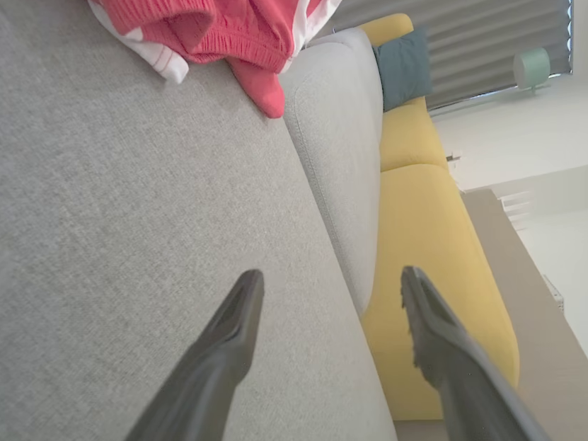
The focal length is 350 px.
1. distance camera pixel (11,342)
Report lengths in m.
0.124 m.
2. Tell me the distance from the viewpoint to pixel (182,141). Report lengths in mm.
225 mm.
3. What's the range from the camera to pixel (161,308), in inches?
7.2 in.
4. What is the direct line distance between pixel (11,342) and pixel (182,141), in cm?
13.9 cm.
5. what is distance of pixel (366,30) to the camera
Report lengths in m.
2.577 m.
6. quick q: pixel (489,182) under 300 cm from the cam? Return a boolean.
True
